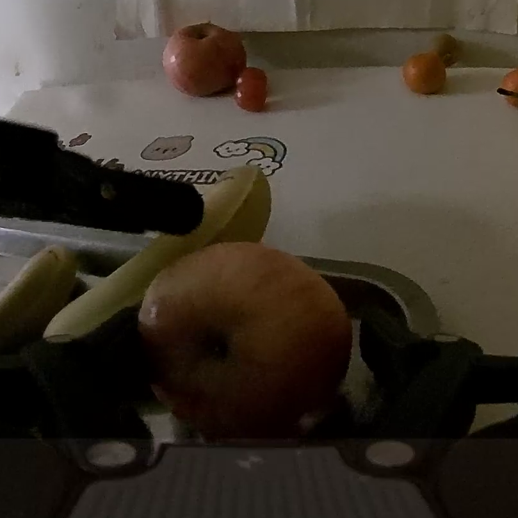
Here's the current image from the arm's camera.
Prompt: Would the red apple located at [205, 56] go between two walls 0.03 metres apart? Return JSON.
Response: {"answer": false}

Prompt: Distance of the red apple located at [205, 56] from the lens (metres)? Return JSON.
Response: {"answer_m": 0.375}

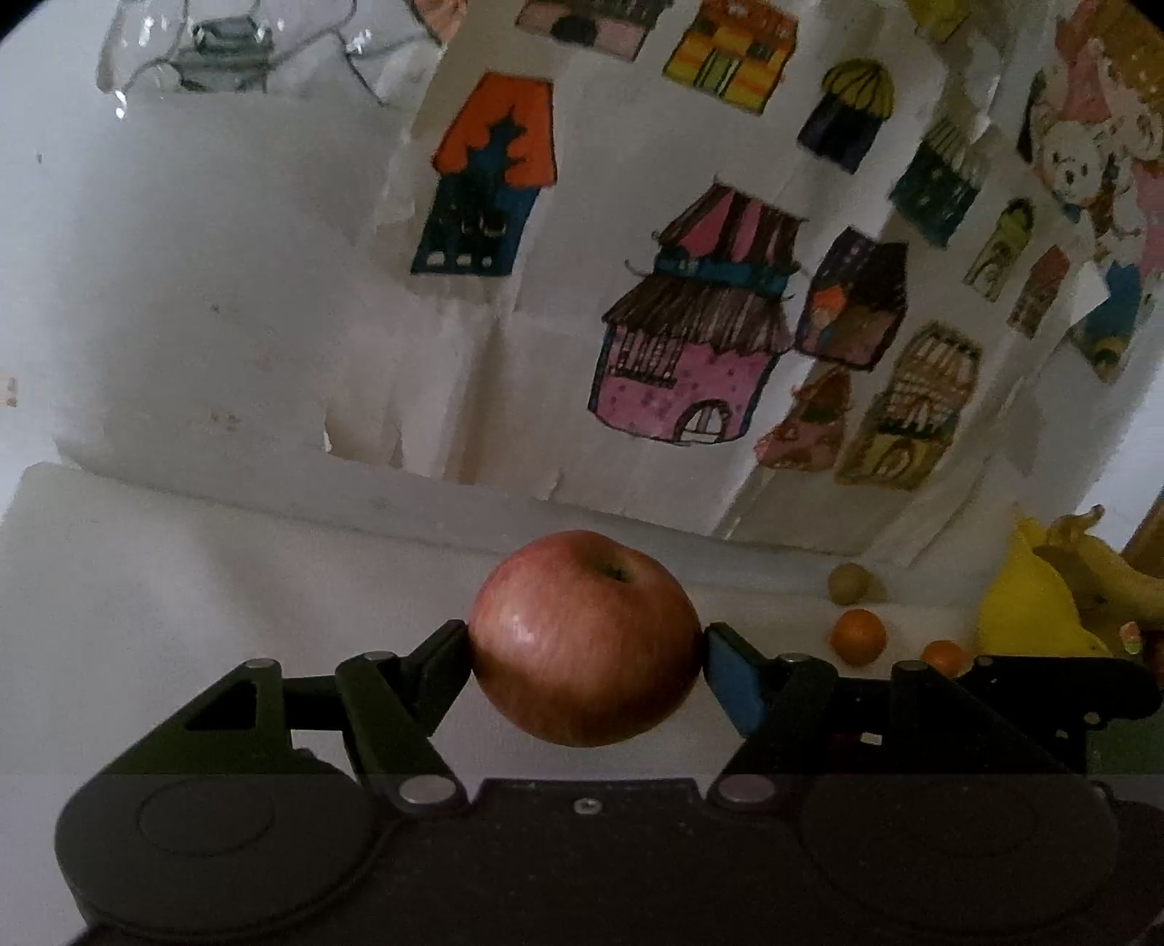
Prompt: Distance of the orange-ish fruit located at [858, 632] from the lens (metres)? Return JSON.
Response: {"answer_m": 0.274}

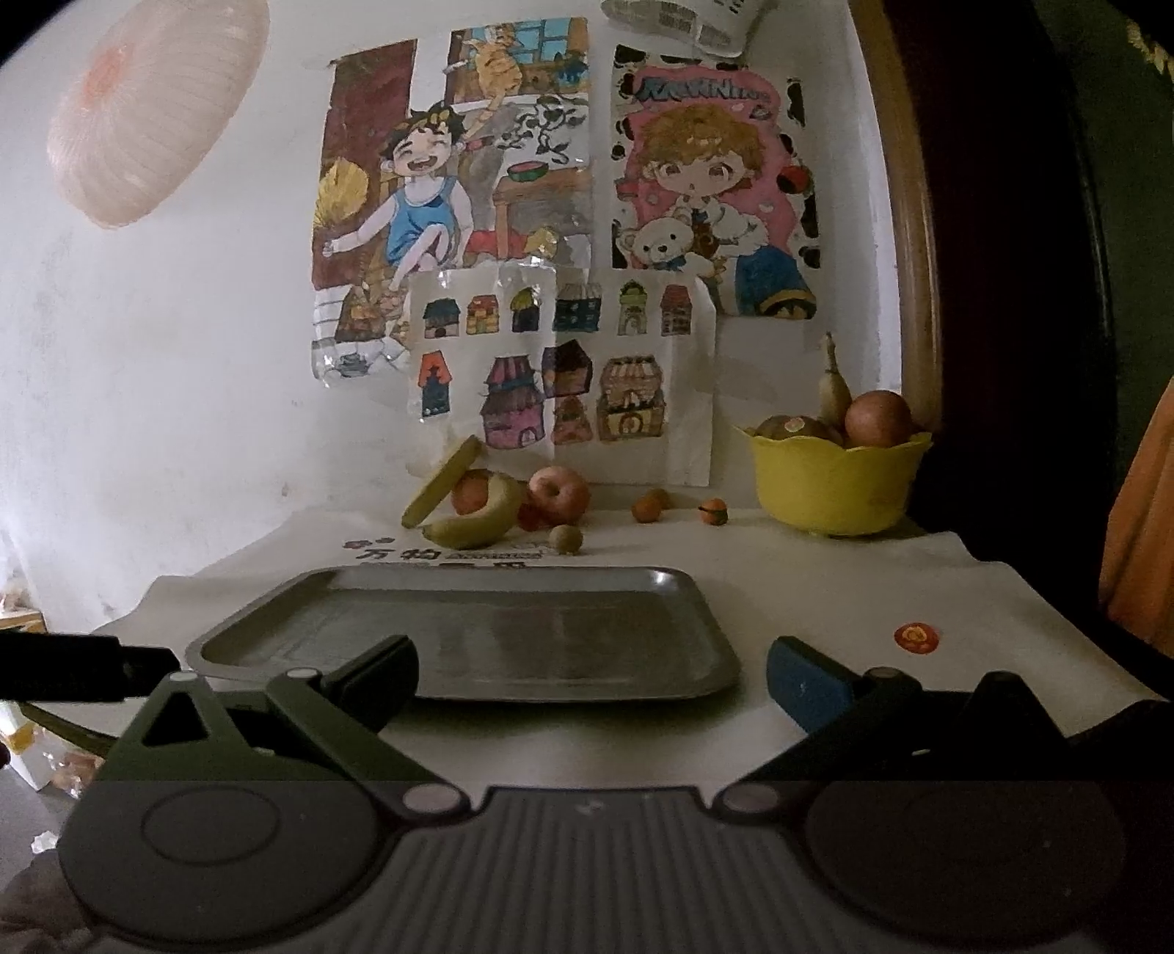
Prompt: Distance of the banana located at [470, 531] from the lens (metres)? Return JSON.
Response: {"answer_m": 0.509}

